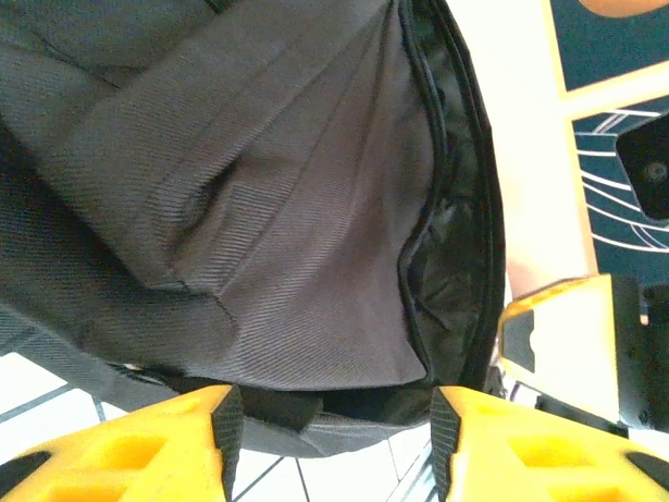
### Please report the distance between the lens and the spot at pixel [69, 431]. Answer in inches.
7.1 in.

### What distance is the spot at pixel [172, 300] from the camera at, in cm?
11.6 cm.

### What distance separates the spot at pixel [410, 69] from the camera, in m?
0.293 m.

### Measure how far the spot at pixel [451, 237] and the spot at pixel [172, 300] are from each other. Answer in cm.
25.8 cm.

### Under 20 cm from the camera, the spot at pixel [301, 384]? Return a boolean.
True

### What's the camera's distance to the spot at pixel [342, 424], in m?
0.168 m.

